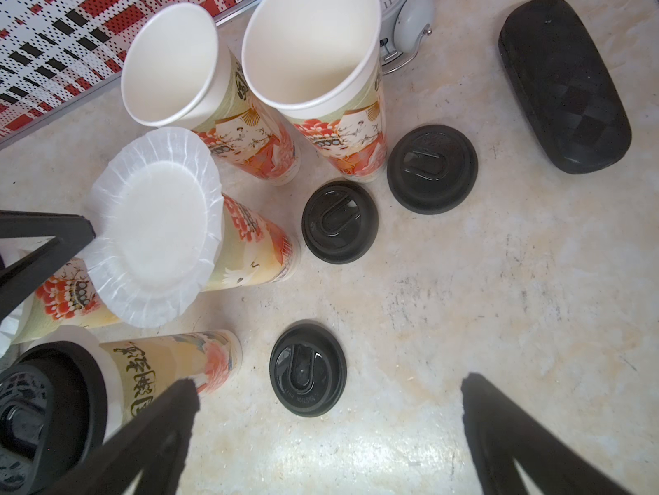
Question: How far is the black round plastic lid at (341, 213) from me, looking through this camera, in m? Format: JSON
Answer: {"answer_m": 0.308}

Question: How far is the black oblong case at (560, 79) from me, looking through this camera, in m? Format: JSON
Answer: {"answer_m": 0.241}

Question: aim check on the black round plastic lid at (341, 213), tolerance 0.04 m
Format: JSON
Answer: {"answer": true}

Question: Give me the side offset to the black oblong case, measured from the fingertips. Answer in m. Format: JSON Use signs: + is right.
Answer: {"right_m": 0.202}

Question: camera image wise should i go up or down to be aiming at the black oblong case
Format: JSON
Answer: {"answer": "up"}

